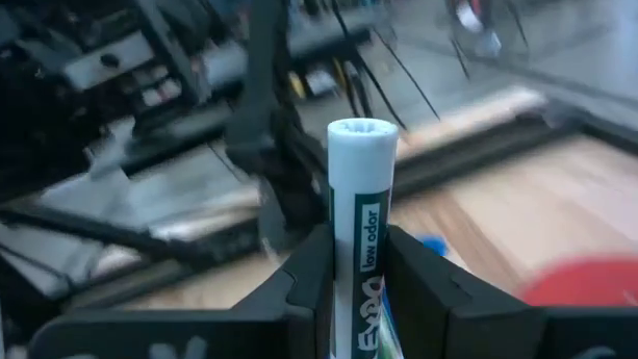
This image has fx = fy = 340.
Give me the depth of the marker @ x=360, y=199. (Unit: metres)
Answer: about 0.08m
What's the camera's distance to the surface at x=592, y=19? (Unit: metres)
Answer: about 2.88m
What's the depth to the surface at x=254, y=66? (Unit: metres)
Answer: about 0.36m
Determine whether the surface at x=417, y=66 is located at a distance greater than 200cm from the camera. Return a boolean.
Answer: true
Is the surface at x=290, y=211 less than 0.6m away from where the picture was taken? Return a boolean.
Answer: true
